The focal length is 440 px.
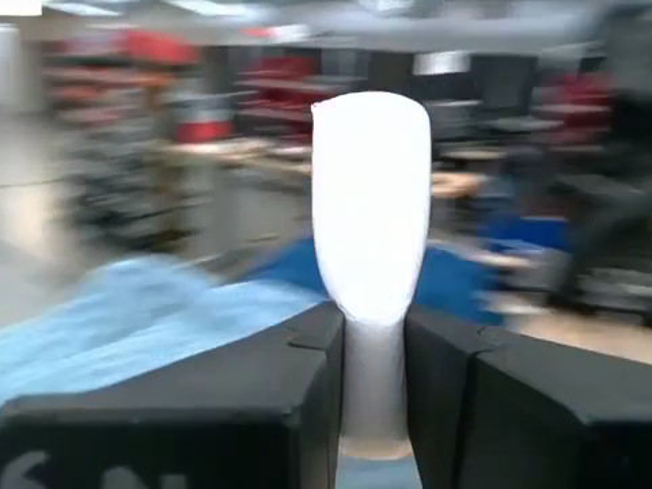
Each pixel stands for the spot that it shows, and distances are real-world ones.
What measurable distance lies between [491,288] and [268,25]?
13.894ft

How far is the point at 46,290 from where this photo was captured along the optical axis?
2.184m

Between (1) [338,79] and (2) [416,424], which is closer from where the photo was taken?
(2) [416,424]

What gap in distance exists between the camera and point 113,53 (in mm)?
2495

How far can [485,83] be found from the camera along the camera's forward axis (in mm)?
3435

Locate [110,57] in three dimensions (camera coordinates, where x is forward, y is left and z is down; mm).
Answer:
(2511, 1233, -1069)

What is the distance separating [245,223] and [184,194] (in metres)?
0.476

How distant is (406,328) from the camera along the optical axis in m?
0.097

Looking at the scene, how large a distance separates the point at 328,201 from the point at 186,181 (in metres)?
3.120

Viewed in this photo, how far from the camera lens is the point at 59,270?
239.9 cm

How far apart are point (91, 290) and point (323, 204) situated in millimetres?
264

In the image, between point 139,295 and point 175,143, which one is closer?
point 139,295

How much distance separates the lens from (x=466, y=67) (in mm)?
3485

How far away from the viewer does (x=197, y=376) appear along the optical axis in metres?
0.052

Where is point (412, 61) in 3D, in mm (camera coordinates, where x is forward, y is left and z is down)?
(3665, -720, -1525)

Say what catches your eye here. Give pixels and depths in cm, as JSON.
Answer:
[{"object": "upright white packet", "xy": [368, 219], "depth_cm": 10.5}]

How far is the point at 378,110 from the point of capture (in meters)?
0.109

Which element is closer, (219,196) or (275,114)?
(219,196)
